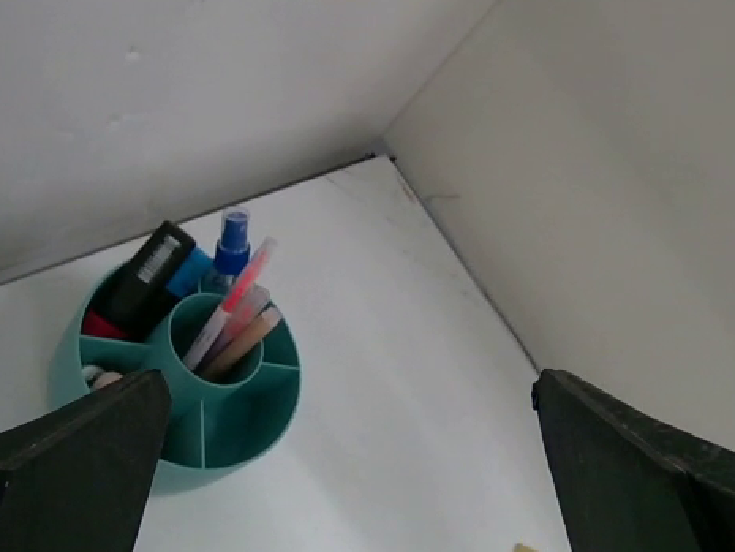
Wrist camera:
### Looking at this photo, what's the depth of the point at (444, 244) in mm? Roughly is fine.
782

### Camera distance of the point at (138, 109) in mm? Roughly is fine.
421

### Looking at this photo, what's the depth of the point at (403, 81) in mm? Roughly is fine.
718

